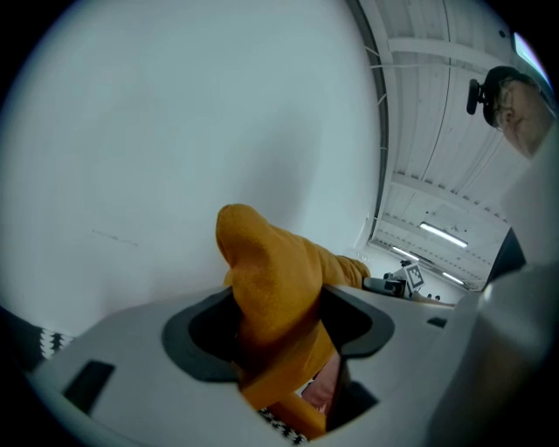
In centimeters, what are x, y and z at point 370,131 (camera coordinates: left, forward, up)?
(-78.8, 87.3, 79.7)

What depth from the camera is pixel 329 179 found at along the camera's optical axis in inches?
23.37

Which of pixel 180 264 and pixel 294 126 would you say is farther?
pixel 294 126

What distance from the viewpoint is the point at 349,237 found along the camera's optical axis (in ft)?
4.746

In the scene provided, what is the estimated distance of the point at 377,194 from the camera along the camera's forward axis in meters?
2.345

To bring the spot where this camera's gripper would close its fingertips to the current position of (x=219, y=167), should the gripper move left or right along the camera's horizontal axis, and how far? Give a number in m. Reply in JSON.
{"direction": "left", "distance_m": 0.131}

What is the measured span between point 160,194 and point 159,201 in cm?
1.3

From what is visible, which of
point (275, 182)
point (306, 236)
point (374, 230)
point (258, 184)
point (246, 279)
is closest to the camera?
point (246, 279)

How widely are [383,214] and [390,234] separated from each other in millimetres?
1672

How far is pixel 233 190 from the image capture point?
28.6cm

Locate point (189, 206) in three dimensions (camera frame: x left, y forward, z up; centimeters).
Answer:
(17.7, 22.9, 3.3)

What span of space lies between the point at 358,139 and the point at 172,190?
1018 millimetres

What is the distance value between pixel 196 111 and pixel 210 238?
26.3 centimetres

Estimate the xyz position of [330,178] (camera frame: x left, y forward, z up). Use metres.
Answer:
(-0.245, 0.598, 0.216)

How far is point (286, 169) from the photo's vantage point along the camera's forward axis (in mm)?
376

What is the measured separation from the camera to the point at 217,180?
25.2cm

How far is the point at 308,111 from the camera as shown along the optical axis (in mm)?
346

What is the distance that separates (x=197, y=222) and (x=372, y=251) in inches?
248.77

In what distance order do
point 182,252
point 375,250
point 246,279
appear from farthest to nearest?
1. point 375,250
2. point 182,252
3. point 246,279

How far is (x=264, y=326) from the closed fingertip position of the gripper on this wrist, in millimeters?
55

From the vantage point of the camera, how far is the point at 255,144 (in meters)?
0.278

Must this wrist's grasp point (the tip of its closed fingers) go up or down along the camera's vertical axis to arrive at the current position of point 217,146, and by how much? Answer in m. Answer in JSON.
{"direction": "up", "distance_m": 0.205}

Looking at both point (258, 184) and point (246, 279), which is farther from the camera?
point (258, 184)

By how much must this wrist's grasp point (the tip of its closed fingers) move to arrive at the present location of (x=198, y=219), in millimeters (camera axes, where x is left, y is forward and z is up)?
(178, 141, 61)

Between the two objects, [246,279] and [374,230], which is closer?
[246,279]

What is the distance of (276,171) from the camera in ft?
1.156

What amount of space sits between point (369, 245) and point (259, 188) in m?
6.236
